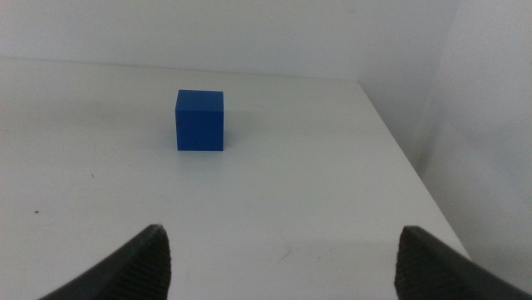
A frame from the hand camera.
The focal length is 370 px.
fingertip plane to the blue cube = 31.2 centimetres
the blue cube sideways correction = 8.0 centimetres left
